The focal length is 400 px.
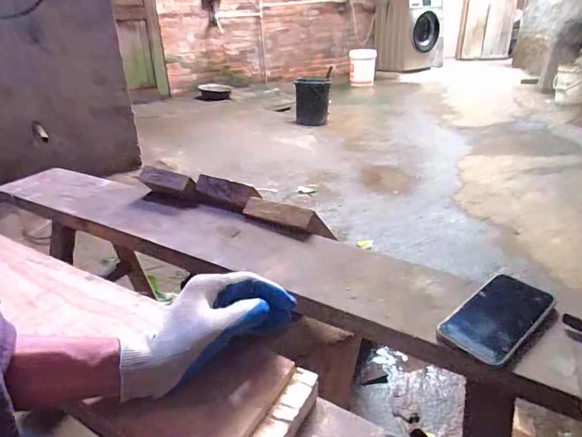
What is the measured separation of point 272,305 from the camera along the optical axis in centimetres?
39.0

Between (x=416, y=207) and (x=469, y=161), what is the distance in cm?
78.7

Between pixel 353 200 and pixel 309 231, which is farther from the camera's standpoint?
pixel 353 200

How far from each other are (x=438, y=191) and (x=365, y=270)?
1598mm

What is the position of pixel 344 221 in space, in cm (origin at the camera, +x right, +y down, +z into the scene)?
(23.9, 1.5, 180.1)

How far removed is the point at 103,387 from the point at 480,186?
207.8 cm

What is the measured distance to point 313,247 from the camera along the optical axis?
63.2cm

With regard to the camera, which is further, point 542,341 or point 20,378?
point 542,341

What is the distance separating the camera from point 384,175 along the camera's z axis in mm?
2286

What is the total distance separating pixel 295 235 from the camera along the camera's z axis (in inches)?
26.01

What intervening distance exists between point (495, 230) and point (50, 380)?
5.592ft

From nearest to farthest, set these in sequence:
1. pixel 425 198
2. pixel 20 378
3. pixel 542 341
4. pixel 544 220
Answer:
pixel 20 378, pixel 542 341, pixel 544 220, pixel 425 198

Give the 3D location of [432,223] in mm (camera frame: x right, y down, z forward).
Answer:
(612, 21, 1744)

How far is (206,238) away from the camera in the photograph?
0.673m

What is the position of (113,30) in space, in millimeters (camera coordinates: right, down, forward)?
(-734, -775, 1662)

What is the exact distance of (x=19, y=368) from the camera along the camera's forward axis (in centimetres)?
29.7

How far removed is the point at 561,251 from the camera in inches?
58.50

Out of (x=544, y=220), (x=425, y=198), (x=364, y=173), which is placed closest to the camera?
(x=544, y=220)

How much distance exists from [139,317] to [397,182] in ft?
6.341

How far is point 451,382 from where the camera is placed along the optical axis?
99.1 centimetres

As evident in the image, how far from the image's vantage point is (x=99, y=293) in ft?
1.571

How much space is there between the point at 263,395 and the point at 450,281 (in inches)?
12.71

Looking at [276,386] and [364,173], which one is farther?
[364,173]
